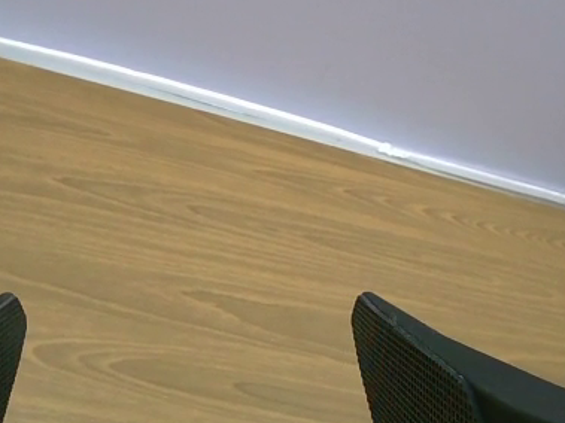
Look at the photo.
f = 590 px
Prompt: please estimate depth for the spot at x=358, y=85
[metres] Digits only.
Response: 0.653

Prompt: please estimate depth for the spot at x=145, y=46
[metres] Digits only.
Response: 0.618

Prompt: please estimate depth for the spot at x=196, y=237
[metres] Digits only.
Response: 0.518

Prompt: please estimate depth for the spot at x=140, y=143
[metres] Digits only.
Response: 0.568

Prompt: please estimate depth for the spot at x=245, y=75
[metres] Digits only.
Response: 0.643

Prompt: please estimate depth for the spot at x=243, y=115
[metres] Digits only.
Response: 0.650

